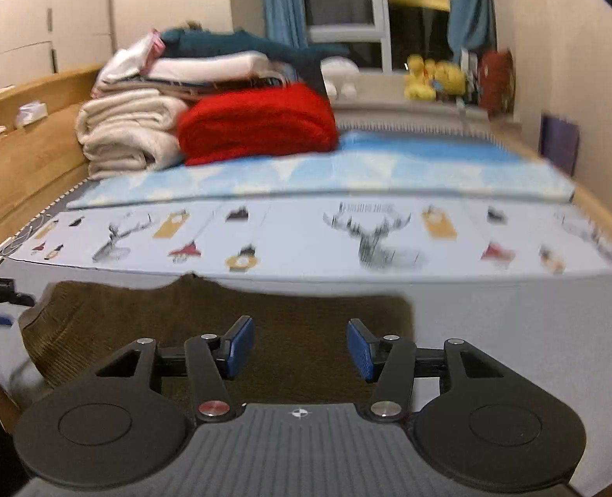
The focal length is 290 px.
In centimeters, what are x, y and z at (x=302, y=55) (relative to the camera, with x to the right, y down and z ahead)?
(-1.0, -72.4, 91.6)

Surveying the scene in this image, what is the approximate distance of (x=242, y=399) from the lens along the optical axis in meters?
0.286

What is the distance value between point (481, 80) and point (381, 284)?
1.462 meters

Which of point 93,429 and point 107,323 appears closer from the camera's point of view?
point 93,429

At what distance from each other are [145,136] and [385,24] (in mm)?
1867

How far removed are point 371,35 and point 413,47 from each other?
1.084 ft

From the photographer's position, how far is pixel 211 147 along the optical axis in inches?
38.40

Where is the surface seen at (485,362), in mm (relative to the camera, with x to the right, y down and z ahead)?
(55, 34, 71)

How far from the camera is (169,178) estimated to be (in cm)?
93.1

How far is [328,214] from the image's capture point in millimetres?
636

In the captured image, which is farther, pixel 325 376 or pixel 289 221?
pixel 289 221

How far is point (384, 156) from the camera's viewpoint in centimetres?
90.3

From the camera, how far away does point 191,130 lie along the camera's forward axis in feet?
3.020

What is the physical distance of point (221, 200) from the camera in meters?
0.746

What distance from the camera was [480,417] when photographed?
47 millimetres

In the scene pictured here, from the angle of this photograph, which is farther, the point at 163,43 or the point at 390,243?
the point at 163,43

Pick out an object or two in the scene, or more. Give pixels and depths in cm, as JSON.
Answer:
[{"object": "olive-brown corduroy pants", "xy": [210, 325], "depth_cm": 37.8}, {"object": "red knit", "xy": [257, 123], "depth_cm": 89.3}]

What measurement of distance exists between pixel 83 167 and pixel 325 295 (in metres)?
1.365
